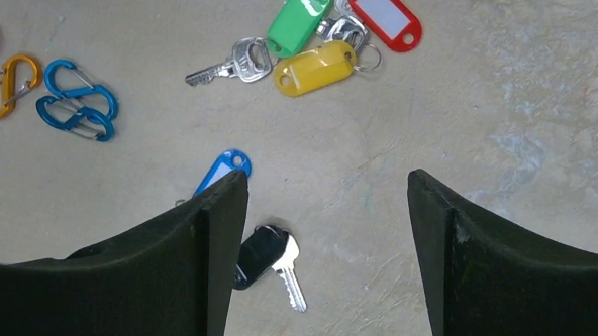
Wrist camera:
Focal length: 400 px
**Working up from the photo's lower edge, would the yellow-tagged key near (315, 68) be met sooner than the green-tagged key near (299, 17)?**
Yes

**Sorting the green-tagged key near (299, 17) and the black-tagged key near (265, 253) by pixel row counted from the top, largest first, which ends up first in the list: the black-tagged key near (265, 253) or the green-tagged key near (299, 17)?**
The black-tagged key

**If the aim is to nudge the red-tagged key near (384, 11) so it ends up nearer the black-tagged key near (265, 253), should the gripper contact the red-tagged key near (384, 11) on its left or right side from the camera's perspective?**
Right

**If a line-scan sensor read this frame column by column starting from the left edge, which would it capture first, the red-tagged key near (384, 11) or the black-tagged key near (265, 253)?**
The black-tagged key

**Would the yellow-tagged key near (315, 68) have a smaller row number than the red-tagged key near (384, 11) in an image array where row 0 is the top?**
No

